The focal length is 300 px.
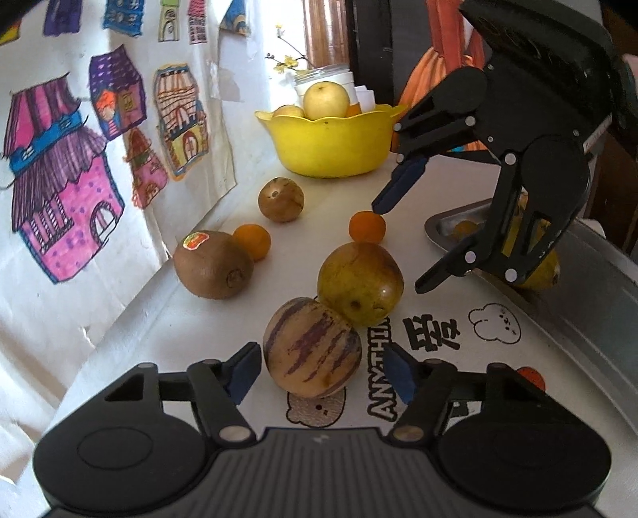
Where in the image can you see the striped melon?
(312,348)

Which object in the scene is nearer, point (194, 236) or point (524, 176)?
point (524, 176)

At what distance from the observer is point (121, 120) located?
14.1 centimetres

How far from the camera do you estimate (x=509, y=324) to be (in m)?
0.175

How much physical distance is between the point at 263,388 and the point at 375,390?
6.2 cm

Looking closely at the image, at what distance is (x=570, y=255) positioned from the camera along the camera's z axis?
22.5 cm

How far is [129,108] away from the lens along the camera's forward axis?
147mm

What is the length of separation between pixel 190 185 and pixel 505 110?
0.252 metres

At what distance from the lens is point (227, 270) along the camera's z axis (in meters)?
0.197

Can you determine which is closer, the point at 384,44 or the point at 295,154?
the point at 295,154

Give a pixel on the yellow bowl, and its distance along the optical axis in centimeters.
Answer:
(331, 147), 34.4 centimeters

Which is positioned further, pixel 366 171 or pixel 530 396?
pixel 366 171

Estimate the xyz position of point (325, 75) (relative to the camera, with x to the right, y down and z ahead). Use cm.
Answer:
(0.5, -25.5, 31.2)

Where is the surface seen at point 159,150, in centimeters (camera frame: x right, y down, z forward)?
(-12.5, -9.8, 18.9)

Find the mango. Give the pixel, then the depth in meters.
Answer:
[360, 284], 0.154 meters

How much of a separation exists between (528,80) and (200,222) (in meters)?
0.292

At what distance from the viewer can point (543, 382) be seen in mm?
135

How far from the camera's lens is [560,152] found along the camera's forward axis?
0.107 m

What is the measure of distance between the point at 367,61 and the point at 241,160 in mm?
491

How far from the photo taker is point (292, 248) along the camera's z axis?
26.8cm
